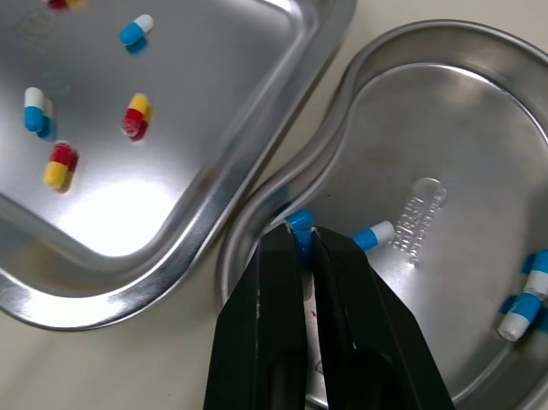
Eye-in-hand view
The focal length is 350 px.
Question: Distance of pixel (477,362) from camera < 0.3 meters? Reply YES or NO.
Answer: YES

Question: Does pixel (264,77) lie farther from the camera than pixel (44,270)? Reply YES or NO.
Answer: YES

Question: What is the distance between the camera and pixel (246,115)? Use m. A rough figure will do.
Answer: 0.17 meters

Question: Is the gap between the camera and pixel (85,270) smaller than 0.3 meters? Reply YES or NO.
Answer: YES

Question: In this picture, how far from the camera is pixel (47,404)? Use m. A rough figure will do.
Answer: 0.13 meters

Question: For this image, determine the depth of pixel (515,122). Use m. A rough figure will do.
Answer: 0.16 meters

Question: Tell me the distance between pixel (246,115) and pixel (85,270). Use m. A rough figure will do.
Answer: 0.10 meters

